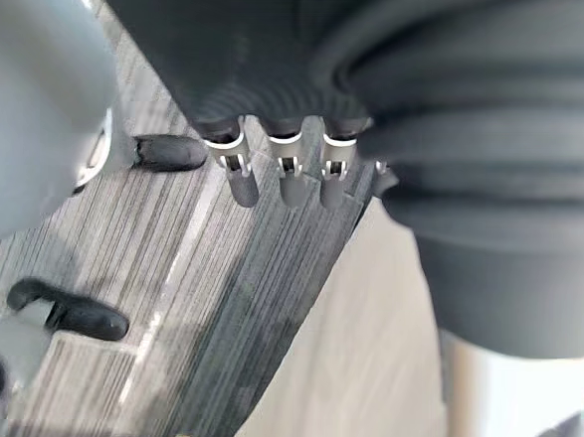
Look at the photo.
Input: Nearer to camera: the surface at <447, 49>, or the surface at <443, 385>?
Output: the surface at <447, 49>
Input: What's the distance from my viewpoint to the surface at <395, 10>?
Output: 47 millimeters
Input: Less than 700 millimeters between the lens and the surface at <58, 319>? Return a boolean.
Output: true
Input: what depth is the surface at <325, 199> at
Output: 183 millimeters
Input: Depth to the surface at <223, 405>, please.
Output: 630 millimeters
